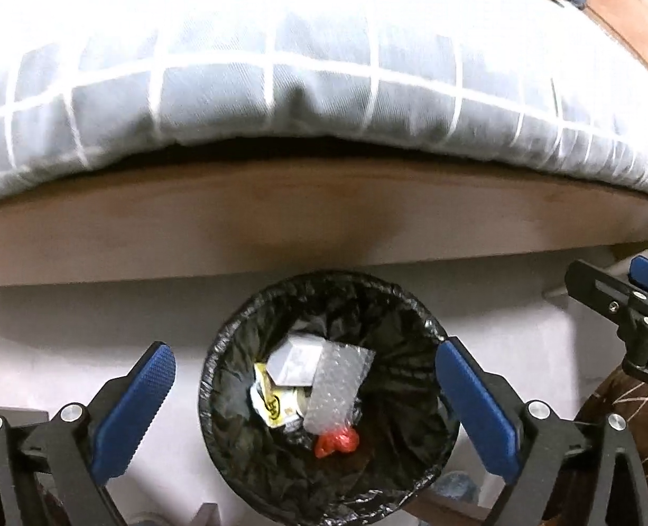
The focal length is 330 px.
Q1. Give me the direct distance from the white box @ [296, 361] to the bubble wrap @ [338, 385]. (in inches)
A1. 3

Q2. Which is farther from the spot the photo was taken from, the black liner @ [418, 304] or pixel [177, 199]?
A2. black liner @ [418, 304]

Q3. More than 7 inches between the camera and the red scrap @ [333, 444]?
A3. Yes

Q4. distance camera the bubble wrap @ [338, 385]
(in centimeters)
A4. 44

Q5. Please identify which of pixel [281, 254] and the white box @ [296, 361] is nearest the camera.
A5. pixel [281, 254]

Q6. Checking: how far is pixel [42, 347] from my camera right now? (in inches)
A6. 18

